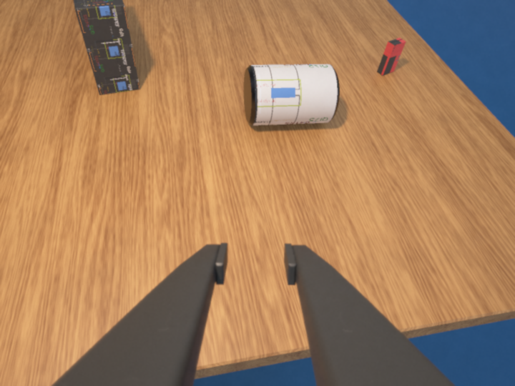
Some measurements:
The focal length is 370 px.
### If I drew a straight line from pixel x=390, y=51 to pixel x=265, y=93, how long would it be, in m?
0.252 metres

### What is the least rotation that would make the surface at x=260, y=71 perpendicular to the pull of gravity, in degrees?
5 degrees

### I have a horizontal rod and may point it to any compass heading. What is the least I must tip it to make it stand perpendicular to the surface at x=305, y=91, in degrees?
41 degrees

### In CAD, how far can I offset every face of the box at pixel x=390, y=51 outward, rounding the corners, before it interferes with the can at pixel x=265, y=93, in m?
0.139 metres

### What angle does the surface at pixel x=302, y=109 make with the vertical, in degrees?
6 degrees

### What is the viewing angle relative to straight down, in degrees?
40 degrees

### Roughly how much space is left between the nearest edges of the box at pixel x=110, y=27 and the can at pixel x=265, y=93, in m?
0.145 metres

